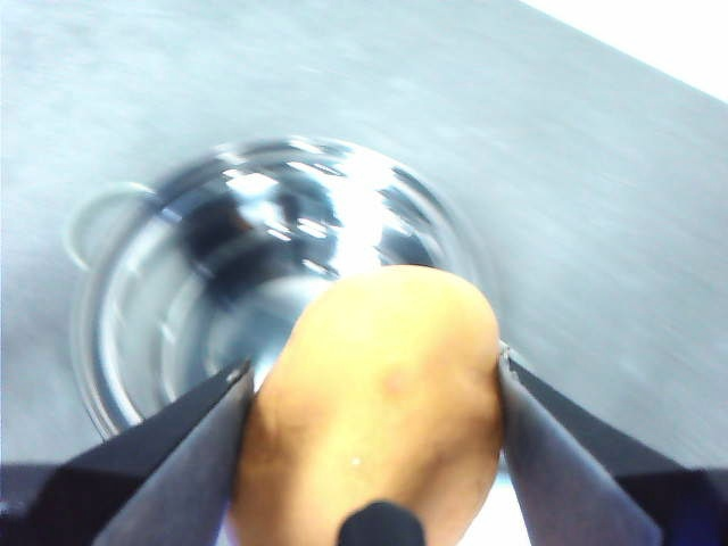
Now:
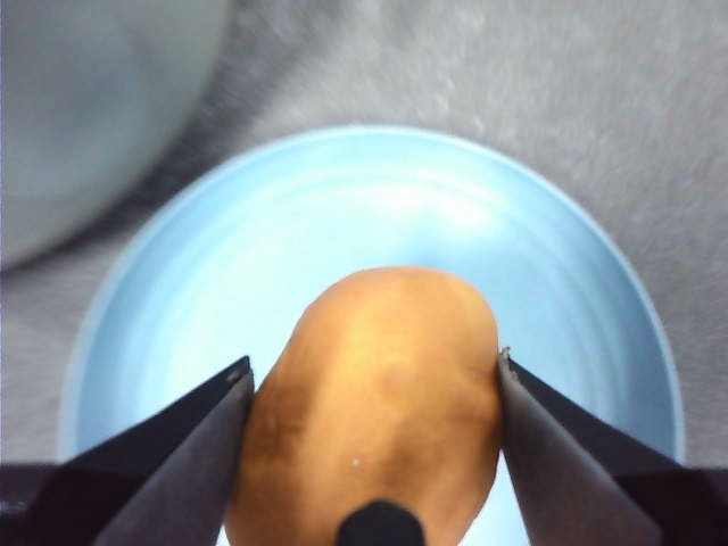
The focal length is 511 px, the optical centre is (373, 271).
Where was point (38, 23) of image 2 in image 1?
hidden
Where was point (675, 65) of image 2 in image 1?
hidden
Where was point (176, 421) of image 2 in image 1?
on the gripper
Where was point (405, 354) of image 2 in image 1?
moved
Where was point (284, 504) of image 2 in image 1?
moved
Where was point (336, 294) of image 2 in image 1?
moved
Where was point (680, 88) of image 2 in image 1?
hidden
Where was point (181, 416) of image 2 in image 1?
on the gripper
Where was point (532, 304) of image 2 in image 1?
out of view
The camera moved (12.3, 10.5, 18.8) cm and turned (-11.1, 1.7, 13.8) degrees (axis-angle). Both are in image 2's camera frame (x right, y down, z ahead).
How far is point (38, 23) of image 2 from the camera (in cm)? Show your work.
Same point in image 1: hidden, so can't triangulate
Depth by eye ≈ 23.2 cm
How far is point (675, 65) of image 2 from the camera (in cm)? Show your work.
Same point in image 1: hidden, so can't triangulate
Depth by eye ≈ 23.1 cm
